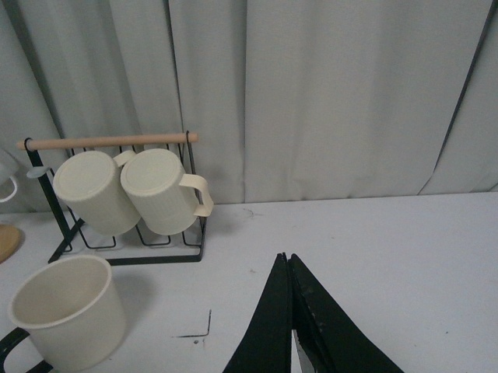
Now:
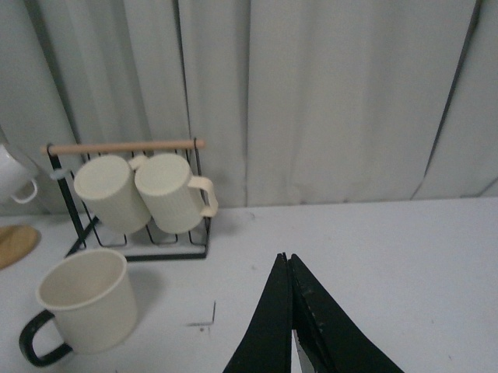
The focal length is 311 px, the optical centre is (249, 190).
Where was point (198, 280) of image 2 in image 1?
[193, 285]
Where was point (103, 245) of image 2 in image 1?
[90, 247]
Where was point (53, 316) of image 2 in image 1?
[28, 335]
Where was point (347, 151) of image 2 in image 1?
[352, 144]
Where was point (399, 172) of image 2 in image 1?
[407, 166]
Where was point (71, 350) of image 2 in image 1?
[52, 368]
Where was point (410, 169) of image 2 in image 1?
[419, 163]
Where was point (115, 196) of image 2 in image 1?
[99, 197]
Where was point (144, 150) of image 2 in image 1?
[133, 144]
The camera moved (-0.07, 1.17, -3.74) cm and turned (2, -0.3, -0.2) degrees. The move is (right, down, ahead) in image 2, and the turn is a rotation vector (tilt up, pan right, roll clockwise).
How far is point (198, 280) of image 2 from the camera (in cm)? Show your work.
Same point in image 1: (193, 285)
Lens distortion: small
Corrected for the turn = (193, 285) rotated by (-2, 0.3, 0.2) degrees = (194, 297)
Parallax in y = 297 - 280 = 17 px
Pixels from centre = 297 - 190 = 107 px
Depth = (focal length × move down - pixels from centre × move ahead) / parallax = (311 × 1.17 - 107 × (-3.74)) / 17 = (363.87 - (-400.18)) / 17 = 764.05 / 17 = 44.9 cm
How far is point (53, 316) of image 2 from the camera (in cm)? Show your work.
Same point in image 1: (28, 335)
Lens distortion: small
Corrected for the turn = (28, 335) rotated by (-2, 0.3, 0.2) degrees = (26, 347)
Parallax in y = 347 - 316 = 31 px
Pixels from centre = 347 - 190 = 157 px
Depth = (focal length × move down - pixels from centre × move ahead) / parallax = (311 × 1.17 - 157 × (-3.74)) / 31 = (363.87 - (-587.18)) / 31 = 951.05 / 31 = 30.7 cm
